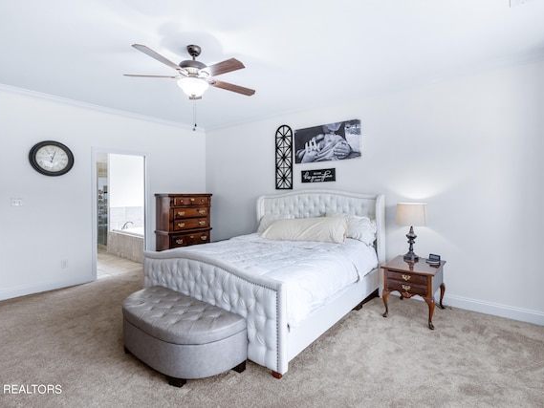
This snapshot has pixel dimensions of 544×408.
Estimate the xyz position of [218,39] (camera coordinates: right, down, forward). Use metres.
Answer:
(-0.45, -1.40, 2.51)

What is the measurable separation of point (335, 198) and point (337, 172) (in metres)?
0.39

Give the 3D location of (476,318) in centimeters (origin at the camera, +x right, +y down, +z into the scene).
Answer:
(211, 118, 295)

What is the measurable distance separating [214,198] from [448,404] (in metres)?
4.86

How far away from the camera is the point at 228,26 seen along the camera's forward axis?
2.32 metres

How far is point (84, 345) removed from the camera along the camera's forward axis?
101 inches

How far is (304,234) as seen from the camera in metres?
3.69

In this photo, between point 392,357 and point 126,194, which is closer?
point 392,357

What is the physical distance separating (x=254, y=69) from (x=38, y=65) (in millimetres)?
2205

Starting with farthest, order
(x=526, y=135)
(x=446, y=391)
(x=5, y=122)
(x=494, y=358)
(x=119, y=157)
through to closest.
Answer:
(x=119, y=157), (x=5, y=122), (x=526, y=135), (x=494, y=358), (x=446, y=391)

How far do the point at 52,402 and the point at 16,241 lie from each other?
2.83 meters

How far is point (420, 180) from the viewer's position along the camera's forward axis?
136 inches

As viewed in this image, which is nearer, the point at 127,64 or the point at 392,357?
the point at 392,357

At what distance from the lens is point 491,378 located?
1998 mm

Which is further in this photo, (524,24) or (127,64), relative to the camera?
(127,64)

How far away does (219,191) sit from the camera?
19.0 ft

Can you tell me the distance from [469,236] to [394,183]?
101cm

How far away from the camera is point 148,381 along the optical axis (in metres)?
2.06

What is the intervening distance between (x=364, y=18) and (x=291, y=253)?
214 centimetres

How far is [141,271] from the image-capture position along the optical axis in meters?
5.09

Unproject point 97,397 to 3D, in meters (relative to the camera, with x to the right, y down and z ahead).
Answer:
(-1.11, 1.23, 1.92)

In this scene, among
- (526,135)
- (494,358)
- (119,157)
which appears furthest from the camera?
(119,157)

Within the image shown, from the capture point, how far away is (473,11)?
2128 mm
